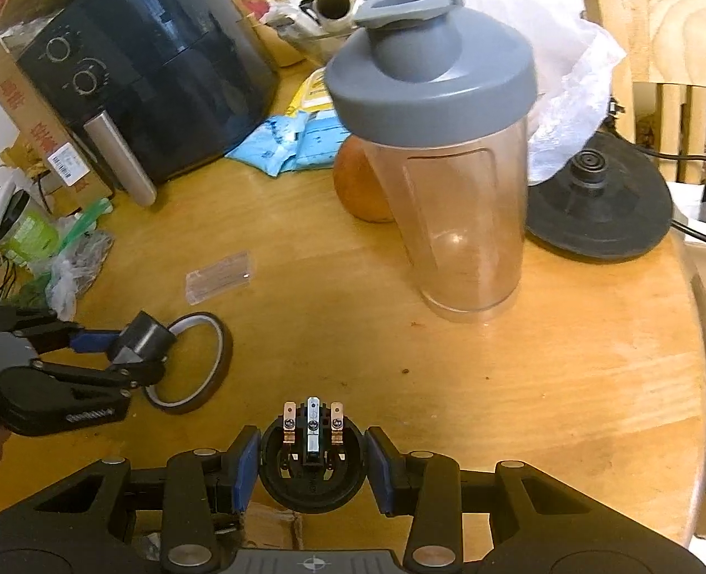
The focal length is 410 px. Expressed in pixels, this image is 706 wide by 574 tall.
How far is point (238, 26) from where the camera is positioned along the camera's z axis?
464mm

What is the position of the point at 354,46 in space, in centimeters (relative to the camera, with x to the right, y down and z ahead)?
(0.3, -10.3, 15.7)

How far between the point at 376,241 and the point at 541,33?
9.66 inches

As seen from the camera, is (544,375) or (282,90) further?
(282,90)

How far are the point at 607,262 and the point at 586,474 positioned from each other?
15.1cm

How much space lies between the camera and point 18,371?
17.7 centimetres

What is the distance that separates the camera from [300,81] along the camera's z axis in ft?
1.88

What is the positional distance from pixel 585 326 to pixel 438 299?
0.10 metres

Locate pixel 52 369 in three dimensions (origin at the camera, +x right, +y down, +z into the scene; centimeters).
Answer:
(-17.8, 4.5, 19.7)

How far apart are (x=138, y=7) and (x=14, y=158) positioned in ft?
2.25

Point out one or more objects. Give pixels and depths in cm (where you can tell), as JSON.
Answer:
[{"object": "round wooden table", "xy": [568, 395], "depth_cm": 22.2}, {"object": "black air fryer", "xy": [151, 62], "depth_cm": 37.6}, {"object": "shaker bottle", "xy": [445, 173], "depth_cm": 16.7}, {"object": "wooden chair", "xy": [679, 62]}]

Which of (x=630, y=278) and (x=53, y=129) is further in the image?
(x=53, y=129)

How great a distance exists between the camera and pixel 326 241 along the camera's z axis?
353 mm

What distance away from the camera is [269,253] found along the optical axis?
0.37 m

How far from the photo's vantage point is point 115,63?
14.03 inches

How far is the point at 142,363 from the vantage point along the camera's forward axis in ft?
0.90

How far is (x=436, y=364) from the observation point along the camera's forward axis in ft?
0.86

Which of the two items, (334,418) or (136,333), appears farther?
(136,333)
